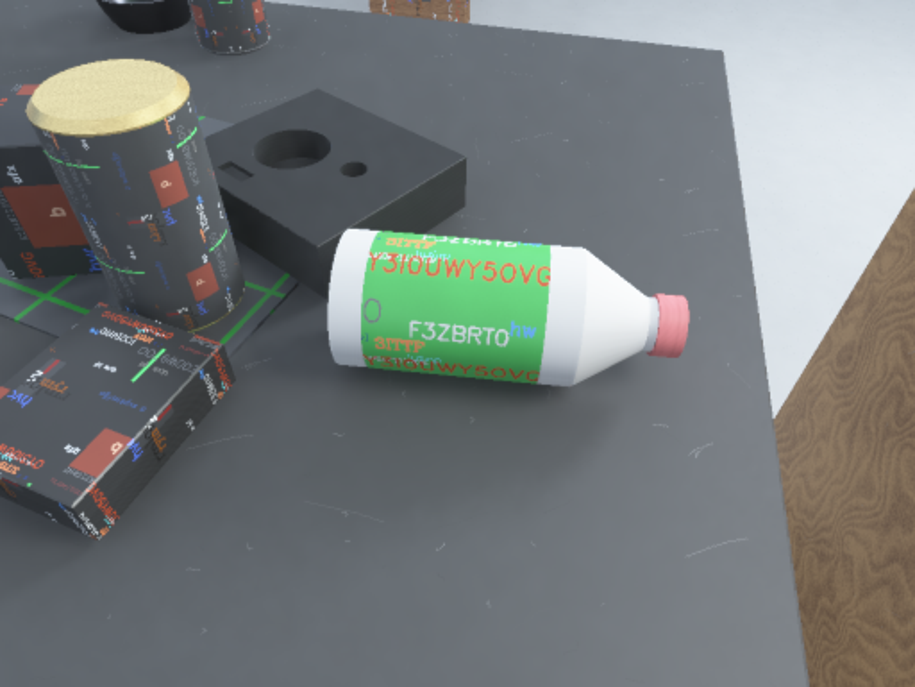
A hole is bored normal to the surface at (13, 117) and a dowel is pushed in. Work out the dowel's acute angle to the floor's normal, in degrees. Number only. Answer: 0
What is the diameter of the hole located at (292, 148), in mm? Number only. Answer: 49
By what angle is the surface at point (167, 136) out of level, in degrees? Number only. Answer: 90
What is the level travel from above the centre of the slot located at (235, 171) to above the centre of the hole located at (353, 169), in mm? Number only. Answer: 71
